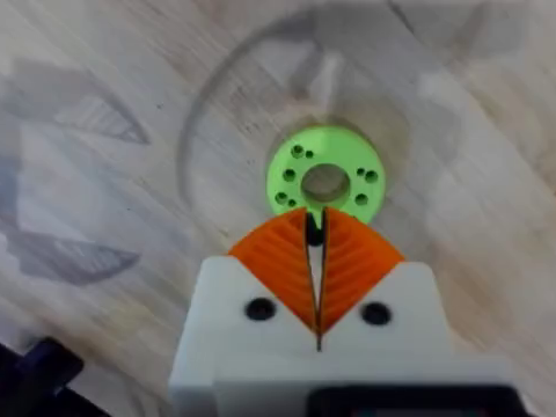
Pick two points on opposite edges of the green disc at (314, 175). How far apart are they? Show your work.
Physical span ≈ 8.7 cm
Opposite edges: (268, 175), (385, 175)
Span in the image = 385 - 268 = 117 px
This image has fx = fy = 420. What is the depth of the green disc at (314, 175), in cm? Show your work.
Distance from the camera = focal length · physical span / span in the image = 420 · 8.7 / 117 = 31.2 cm
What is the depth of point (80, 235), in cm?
35.6
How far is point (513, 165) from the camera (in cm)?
33.0
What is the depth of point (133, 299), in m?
0.38
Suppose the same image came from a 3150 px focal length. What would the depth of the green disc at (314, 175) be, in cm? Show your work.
Distance from the camera = focal length · physical span / span in the image = 3150 · 8.7 / 117 = 234.2 cm
